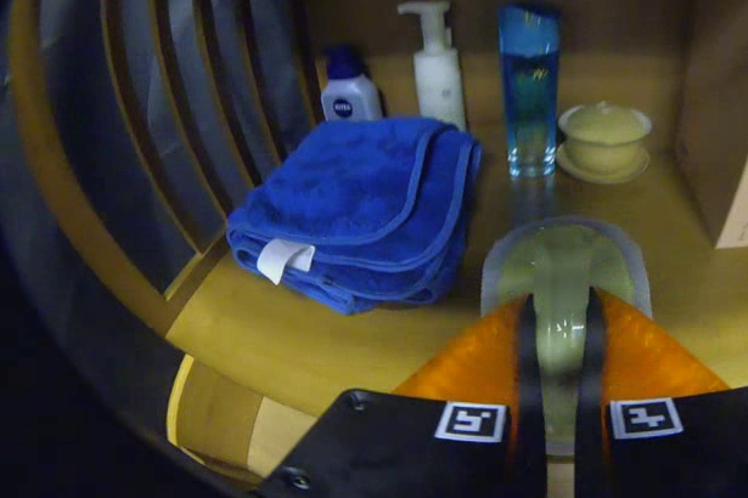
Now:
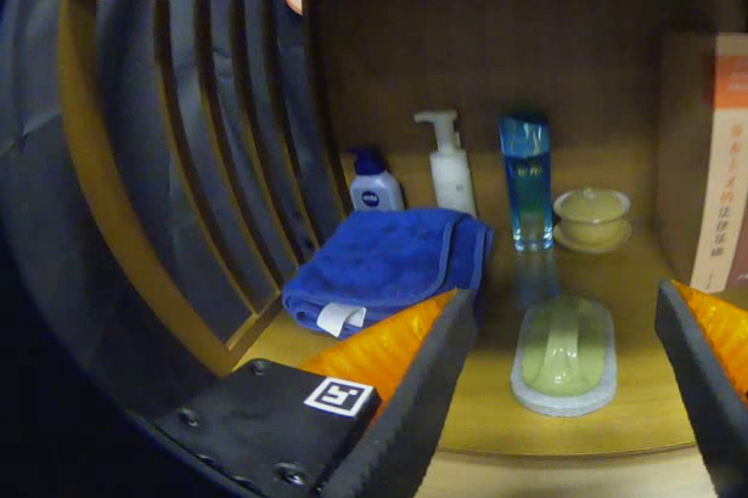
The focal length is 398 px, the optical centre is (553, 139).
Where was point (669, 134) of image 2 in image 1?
[706, 44]
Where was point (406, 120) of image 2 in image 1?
[389, 14]
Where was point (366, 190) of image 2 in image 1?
[338, 97]
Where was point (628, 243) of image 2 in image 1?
[644, 175]
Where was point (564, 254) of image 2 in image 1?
[567, 182]
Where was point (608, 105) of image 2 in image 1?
[633, 7]
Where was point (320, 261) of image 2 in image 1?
[271, 185]
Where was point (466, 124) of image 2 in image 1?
[459, 18]
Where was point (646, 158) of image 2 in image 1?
[673, 74]
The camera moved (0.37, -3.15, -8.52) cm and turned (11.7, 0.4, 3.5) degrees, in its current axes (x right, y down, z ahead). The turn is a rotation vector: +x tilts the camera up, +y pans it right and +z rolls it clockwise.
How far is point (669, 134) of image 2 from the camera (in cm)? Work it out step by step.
In image 1: (706, 44)
Lens distortion: too large to triangulate
Depth by eye ≈ 45.0 cm
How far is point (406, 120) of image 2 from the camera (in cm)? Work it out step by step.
In image 1: (389, 14)
Lens distortion: too large to triangulate
Depth by eye ≈ 50.6 cm
